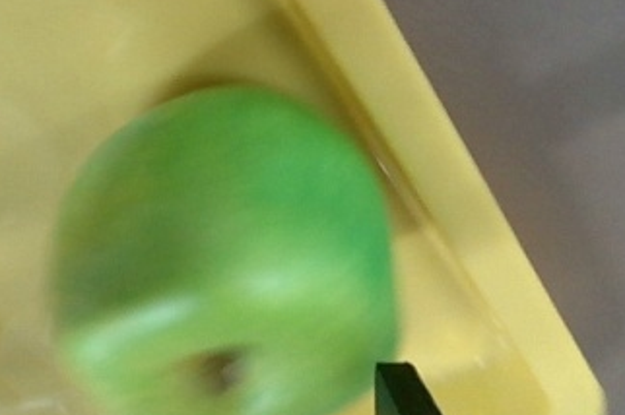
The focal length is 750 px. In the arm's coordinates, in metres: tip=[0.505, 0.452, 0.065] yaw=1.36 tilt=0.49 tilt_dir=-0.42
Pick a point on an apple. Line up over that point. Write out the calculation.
Apple: pixel (228, 307)
Where the gripper would land: (158, 361)
Offset right in the picture: about 0.015 m
Offset up in the picture: about 0.017 m
Picture right, in the arm's axes = (cos(yaw), sin(yaw)) = (cos(1.36), sin(1.36)) = (0.209, 0.978)
Picture up, in the arm's axes = (-sin(yaw), cos(yaw)) = (-0.978, 0.209)
Move = offset right * picture right + offset up * picture up = 0.015 * (0.209, 0.978) + 0.017 * (-0.978, 0.209) = (-0.013, 0.018) m
Target = tip + move = (0.505, 0.452) + (-0.013, 0.018) = (0.492, 0.470) m
Distance to move = sqrt((-0.013)^2 + 0.018^2) = 0.022 m
Lined up before moving (within 0.02 m)? 0.022 >= 0.02, so no
